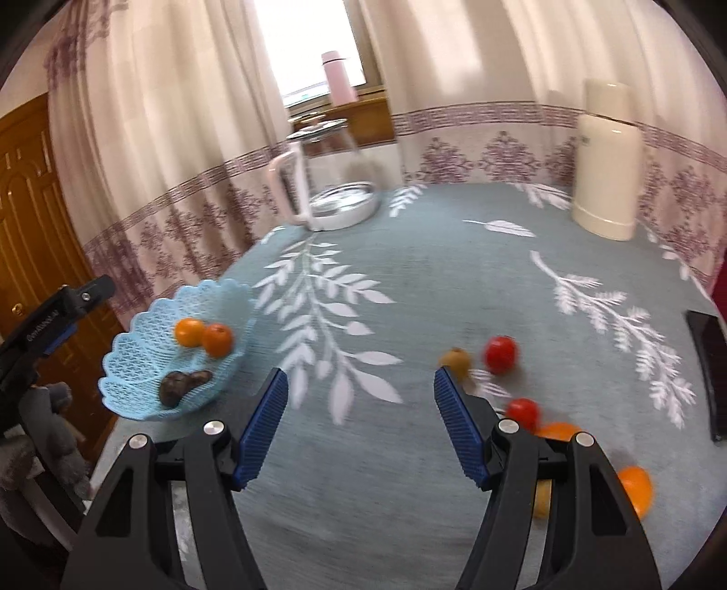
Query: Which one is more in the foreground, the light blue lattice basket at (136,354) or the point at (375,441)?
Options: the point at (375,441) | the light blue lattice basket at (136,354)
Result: the point at (375,441)
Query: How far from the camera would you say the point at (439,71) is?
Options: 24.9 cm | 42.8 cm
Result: 42.8 cm
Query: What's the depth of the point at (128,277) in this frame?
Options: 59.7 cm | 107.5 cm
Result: 107.5 cm
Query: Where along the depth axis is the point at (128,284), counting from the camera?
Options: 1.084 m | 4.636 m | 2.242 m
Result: 1.084 m
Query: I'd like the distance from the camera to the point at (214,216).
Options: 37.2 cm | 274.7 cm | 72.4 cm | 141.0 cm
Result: 72.4 cm
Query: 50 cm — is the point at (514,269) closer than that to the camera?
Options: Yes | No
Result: Yes
